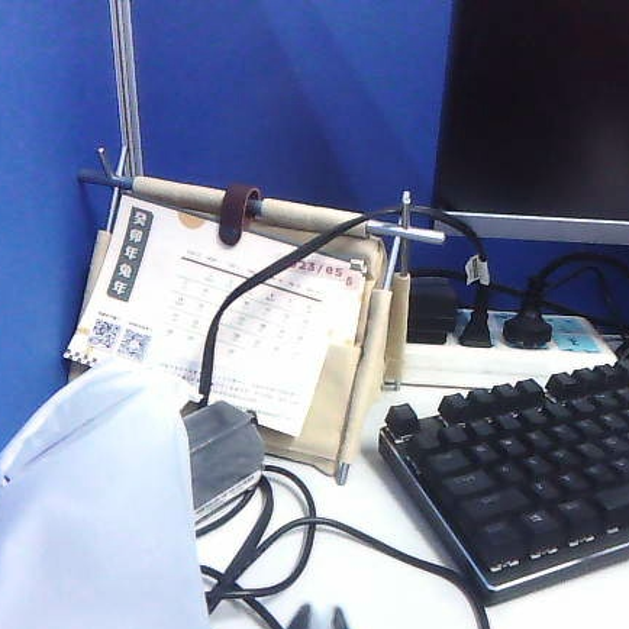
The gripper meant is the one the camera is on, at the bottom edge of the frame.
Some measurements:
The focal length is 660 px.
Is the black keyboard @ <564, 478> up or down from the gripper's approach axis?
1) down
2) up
1
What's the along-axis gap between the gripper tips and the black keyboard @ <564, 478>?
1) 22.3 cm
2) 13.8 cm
1
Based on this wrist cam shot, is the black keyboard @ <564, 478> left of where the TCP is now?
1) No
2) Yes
1
